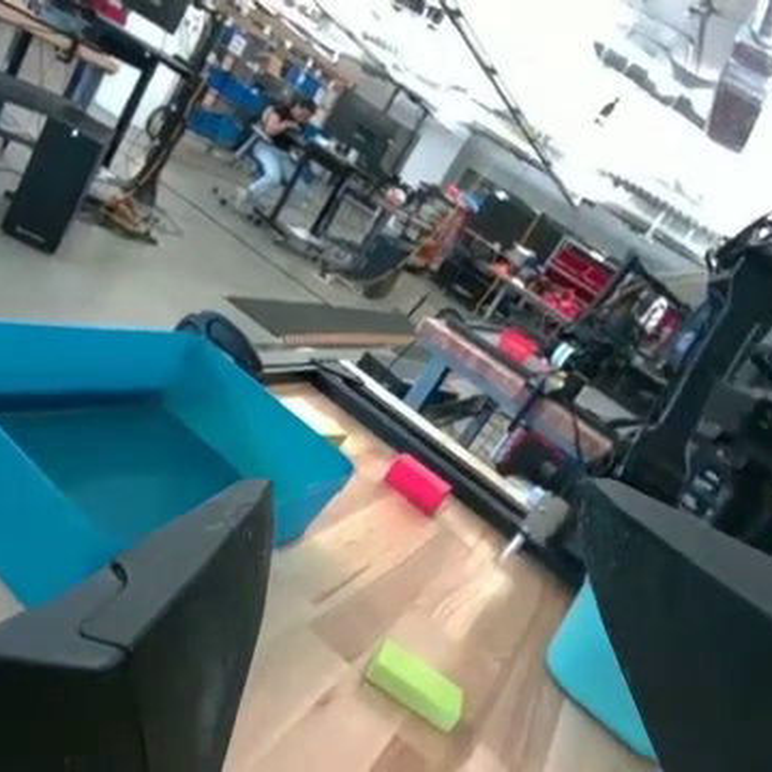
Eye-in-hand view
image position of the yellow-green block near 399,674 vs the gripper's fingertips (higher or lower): lower
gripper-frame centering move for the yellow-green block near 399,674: right: 0.3 centimeters, down: 25.2 centimeters
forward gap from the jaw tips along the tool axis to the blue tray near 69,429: 34.1 centimeters
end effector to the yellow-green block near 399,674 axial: 24.4 centimeters
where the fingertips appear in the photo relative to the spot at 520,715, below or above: above
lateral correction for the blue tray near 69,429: left
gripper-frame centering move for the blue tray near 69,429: left: 22.3 centimeters, down: 13.1 centimeters
